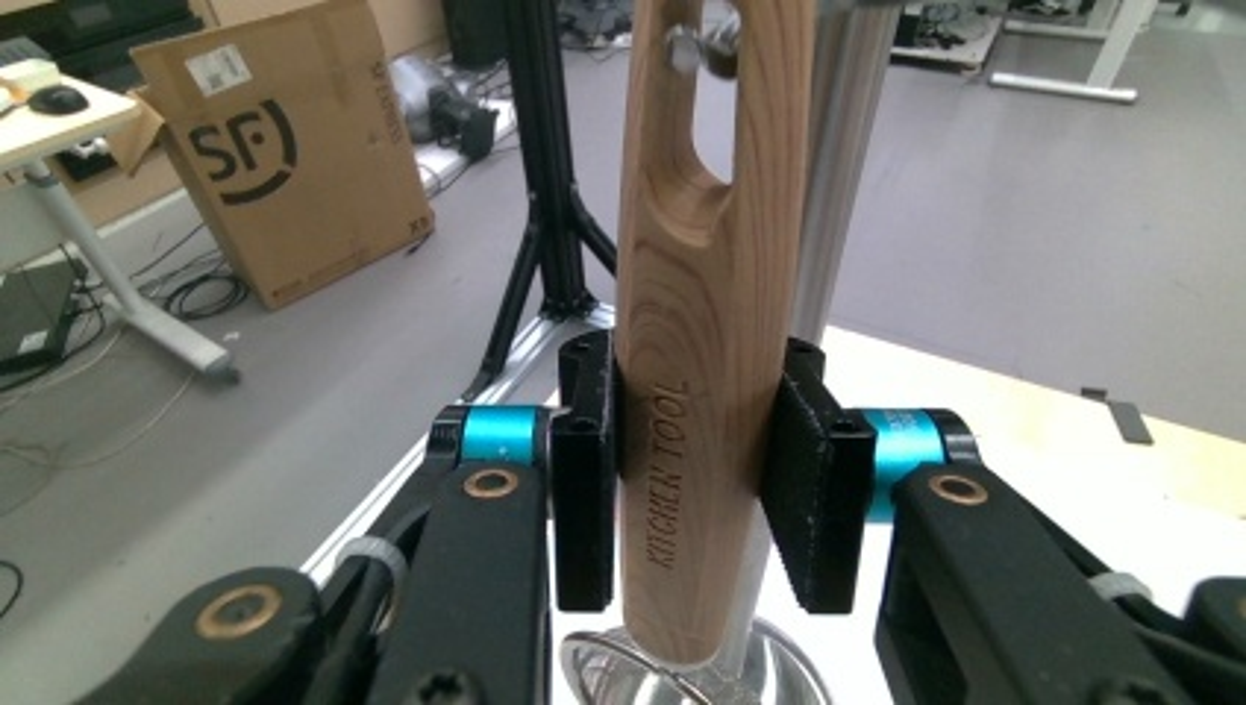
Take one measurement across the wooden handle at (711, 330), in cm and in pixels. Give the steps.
Real size ≈ 2.4 cm
Endpoints: (618, 325), (785, 335)
Size in pixels = √((785 - 618)² + (335 - 325)²) = 167 px
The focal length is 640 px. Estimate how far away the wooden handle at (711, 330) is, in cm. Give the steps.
Depth = focal length · real size / size in pixels = 640 · 2.4 / 167 = 9.2 cm
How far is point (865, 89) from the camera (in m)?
0.114
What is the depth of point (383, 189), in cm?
172.3
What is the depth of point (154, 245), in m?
1.917
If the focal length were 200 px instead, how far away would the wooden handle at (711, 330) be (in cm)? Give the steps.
Depth = focal length · real size / size in pixels = 200 · 2.4 / 167 = 2.9 cm
